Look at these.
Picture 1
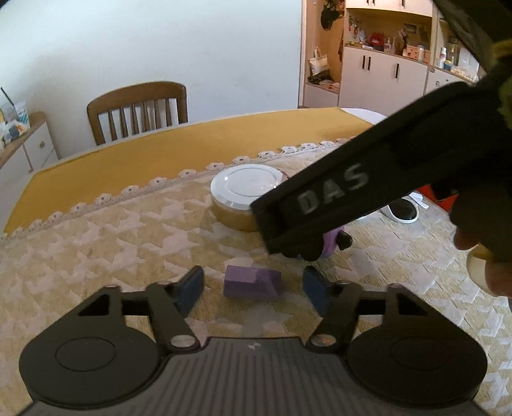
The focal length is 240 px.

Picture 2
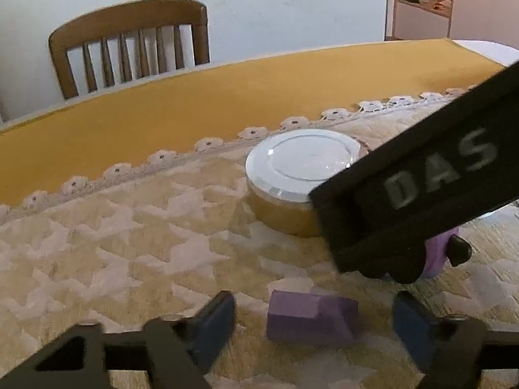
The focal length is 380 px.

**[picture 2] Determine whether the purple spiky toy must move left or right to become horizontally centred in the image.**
left

